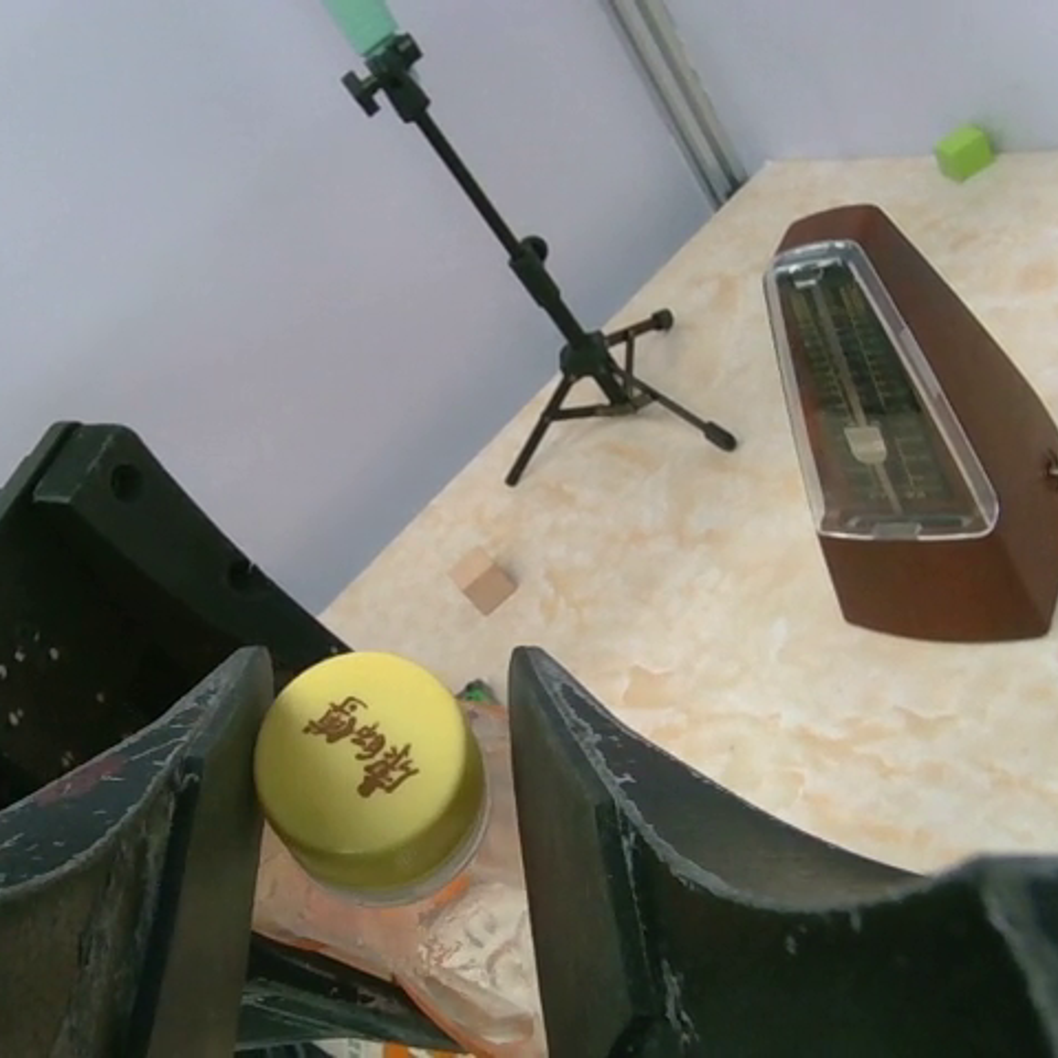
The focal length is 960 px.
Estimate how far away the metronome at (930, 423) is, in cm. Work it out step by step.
Real size ~ 10.9 cm
Edge pixels: (798, 454), (1039, 399)
Size in the image = sqrt((1039 - 798)**2 + (454 - 399)**2) = 247 px
Distance = focal length * real size / size in the image = 960 * 10.9 / 247 = 42.4 cm
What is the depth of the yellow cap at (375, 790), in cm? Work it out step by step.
Real size ~ 3.2 cm
Edge pixels: (319, 665), (420, 888)
Size in the image = sqrt((420 - 319)**2 + (888 - 665)**2) = 245 px
Distance = focal length * real size / size in the image = 960 * 3.2 / 245 = 12.5 cm
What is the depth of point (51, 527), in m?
0.181
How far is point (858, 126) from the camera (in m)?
0.748
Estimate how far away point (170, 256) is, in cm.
72.8
